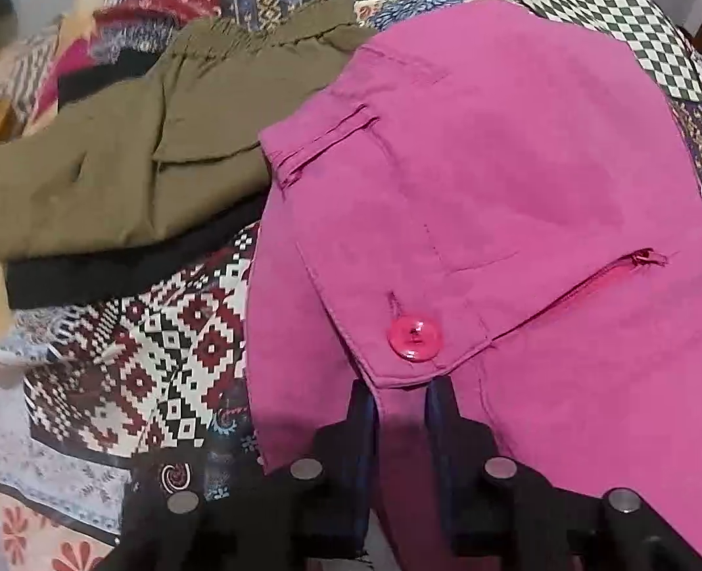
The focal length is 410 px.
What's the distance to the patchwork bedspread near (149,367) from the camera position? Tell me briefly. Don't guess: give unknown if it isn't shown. 204 mm or so.
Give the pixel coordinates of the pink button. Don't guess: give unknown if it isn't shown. (413,335)
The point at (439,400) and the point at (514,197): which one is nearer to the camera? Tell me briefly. The point at (439,400) is nearer.
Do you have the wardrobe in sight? no
